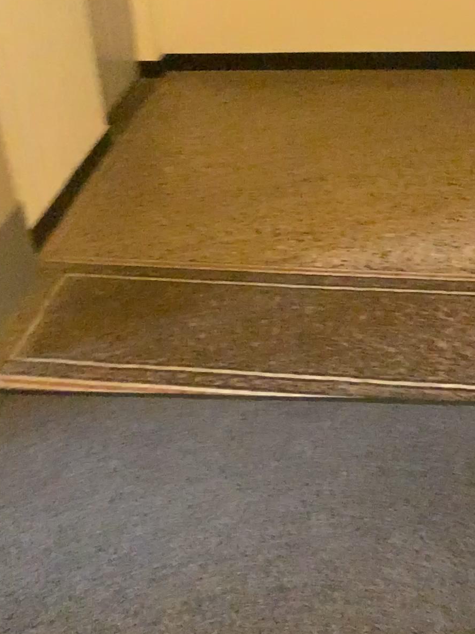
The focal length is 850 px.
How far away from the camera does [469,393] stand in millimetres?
2249

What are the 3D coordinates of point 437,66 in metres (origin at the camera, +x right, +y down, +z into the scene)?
(1.07, -1.34, 4.49)

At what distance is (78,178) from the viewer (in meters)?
3.61

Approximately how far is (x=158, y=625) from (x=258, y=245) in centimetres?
159

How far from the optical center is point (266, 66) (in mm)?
4648

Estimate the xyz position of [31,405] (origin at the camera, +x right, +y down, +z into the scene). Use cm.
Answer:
(-56, 24, 235)

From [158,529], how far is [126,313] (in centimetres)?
94

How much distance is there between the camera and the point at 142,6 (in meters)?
4.53

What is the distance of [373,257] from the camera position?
9.52ft

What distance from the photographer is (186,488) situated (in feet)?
6.63

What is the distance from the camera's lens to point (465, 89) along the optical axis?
13.8 feet

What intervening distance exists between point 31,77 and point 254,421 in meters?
1.65

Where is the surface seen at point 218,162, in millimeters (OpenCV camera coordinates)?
(-81, -667, 3665)

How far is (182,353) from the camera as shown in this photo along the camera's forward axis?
2.49 m

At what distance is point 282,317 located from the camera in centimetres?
263

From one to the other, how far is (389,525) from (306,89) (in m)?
2.96

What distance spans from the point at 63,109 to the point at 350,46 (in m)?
1.75
